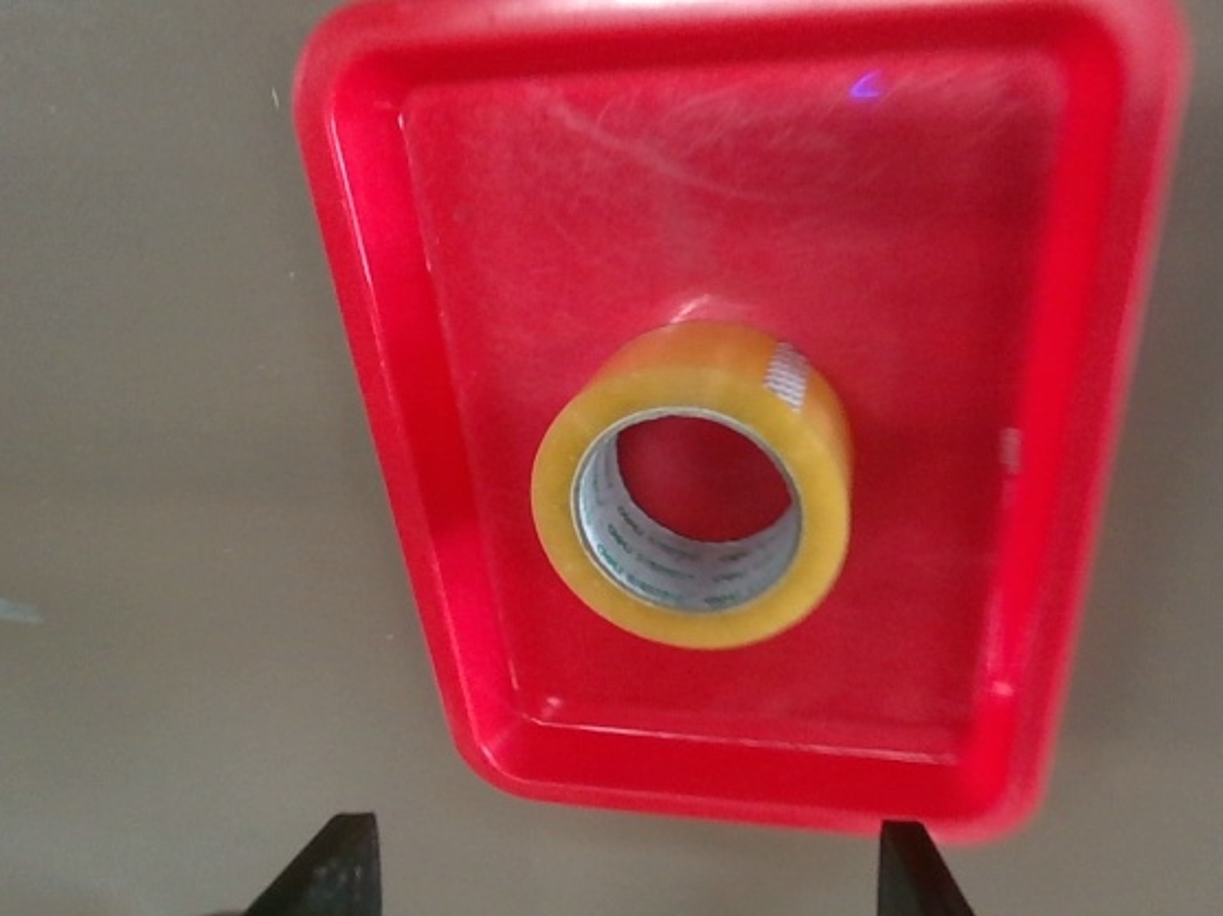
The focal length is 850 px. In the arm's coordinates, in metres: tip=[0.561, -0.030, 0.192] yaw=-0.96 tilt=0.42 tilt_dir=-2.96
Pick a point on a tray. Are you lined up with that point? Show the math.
Tray: at (929, 264)
Spot straight below the gripper: (749, 448)
Gap right in the image: about 0.060 m
Gap up in the image: about 0.072 m
Image right, in the arm's axes = (cos(yaw), sin(yaw)) = (cos(-0.96), sin(-0.96)) = (0.574, -0.819)
Image up, in the arm's axes = (-sin(yaw), cos(yaw)) = (0.819, 0.574)
Move = gap right * image right + gap up * image up = 0.060 * (0.574, -0.819) + 0.072 * (0.819, 0.574) = (0.093, -0.008) m
Target = tip + move = (0.561, -0.030) + (0.093, -0.008) = (0.654, -0.038) m
Distance to move = sqrt(0.093^2 + (-0.008)^2) = 0.093 m
Lined up (within 0.02 m)? 0.093 >= 0.02, so no
